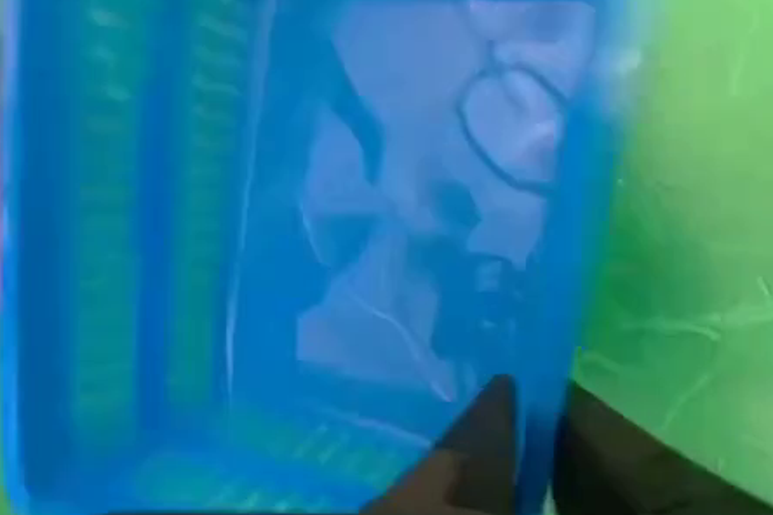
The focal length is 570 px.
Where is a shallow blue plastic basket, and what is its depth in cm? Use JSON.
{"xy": [305, 166], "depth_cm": 15.1}
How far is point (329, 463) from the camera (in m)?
0.15
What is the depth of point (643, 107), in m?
0.13
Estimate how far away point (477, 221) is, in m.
0.14
